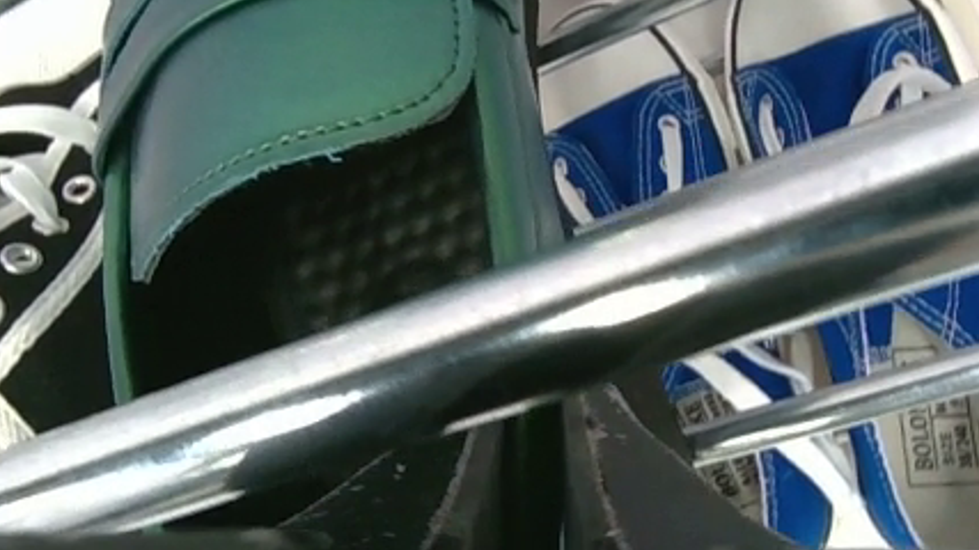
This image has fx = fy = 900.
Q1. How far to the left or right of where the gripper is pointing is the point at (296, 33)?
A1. Left: 3.5 cm.

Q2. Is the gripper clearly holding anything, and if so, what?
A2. No, nothing can clearly be seen held in the gripper.

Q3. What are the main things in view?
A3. Green slipper, blue sneakers, black shoe with white laces, metal bars, dark gripper

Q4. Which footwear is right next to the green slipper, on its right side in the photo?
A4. Blue lace-up sneakers

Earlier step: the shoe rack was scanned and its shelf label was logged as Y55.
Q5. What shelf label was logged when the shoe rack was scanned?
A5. Y55

